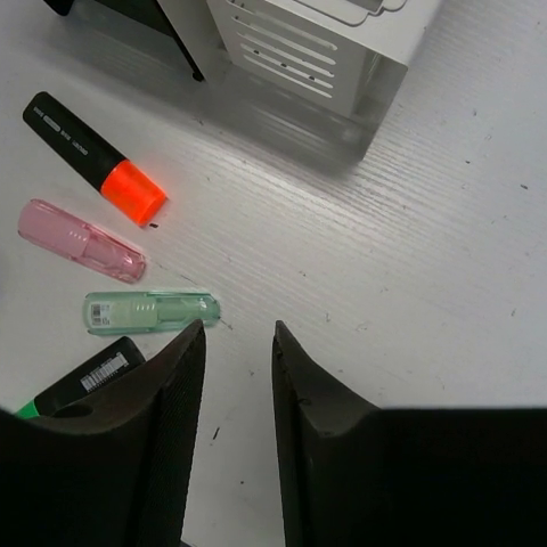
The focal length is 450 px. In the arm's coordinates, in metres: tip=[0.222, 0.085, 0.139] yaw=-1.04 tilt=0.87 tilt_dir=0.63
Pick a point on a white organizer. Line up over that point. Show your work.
White organizer: at (323, 50)
Spot straight below the gripper: (271, 302)
Gap right in the picture ≈ 0.028 m
Gap up in the picture ≈ 0.107 m
Picture right, in the arm's axes = (cos(yaw), sin(yaw)) = (cos(-1.04), sin(-1.04)) = (0.506, -0.862)
Picture up, in the arm's axes = (-sin(yaw), cos(yaw)) = (0.862, 0.506)
Move = gap right · picture right + gap up · picture up = 0.028 · (0.506, -0.862) + 0.107 · (0.862, 0.506) = (0.106, 0.030) m
New position = tip + move = (0.222, 0.085) + (0.106, 0.030) = (0.328, 0.115) m
Distance to move = √(0.106² + 0.030²) = 0.110 m
Already lined up (within 0.02 m)? 0.110 ≥ 0.02, so no
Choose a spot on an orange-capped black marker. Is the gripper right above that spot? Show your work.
Orange-capped black marker: at (103, 165)
Spot straight below the gripper: (271, 302)
Gap right in the picture ≈ -0.102 m
Gap up in the picture ≈ 0.083 m
Picture right, in the arm's axes = (cos(yaw), sin(yaw)) = (cos(-1.04), sin(-1.04)) = (0.506, -0.862)
Picture up, in the arm's axes = (-sin(yaw), cos(yaw)) = (0.862, 0.506)
Move = gap right · picture right + gap up · picture up = -0.102 · (0.506, -0.862) + 0.083 · (0.862, 0.506) = (0.020, 0.130) m
New position = tip + move = (0.222, 0.085) + (0.020, 0.130) = (0.242, 0.215) m
Distance to move = √(0.020² + 0.130²) = 0.132 m
Lined up (within 0.02 m)? 0.132 ≥ 0.02, so no
